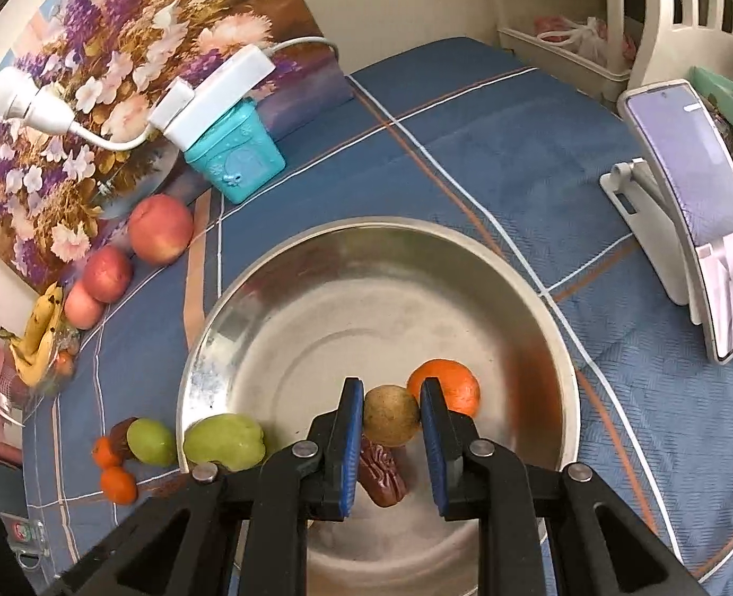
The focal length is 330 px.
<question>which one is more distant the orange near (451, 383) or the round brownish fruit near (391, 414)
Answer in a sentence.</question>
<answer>Between the orange near (451, 383) and the round brownish fruit near (391, 414), the one lying at greater depth is the orange.</answer>
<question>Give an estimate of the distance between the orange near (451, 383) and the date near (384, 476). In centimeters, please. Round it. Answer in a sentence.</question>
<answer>The vector from the orange near (451, 383) to the date near (384, 476) has a length of 6 cm.</answer>
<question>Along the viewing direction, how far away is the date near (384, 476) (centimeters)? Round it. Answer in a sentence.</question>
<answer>The z-distance from the camera to the date near (384, 476) is 14 cm.</answer>
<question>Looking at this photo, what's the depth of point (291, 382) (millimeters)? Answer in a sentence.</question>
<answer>From the viewpoint of this photo, point (291, 382) is 200 mm away.</answer>
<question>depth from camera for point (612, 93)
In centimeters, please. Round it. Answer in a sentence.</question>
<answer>The z-distance from the camera to point (612, 93) is 23 cm.</answer>
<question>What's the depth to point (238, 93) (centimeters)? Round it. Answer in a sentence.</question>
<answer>The distance between the lens and point (238, 93) is 23 cm.</answer>
